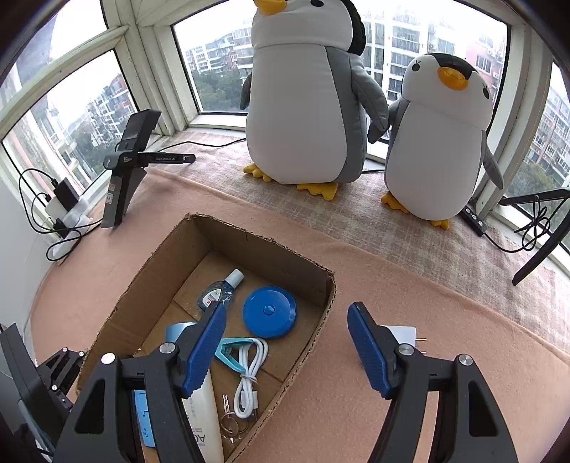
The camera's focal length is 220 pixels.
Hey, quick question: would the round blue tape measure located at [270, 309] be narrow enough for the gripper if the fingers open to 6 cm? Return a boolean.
true

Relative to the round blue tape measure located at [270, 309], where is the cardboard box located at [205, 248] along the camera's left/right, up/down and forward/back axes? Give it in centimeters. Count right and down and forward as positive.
(-8.1, -5.4, +5.3)

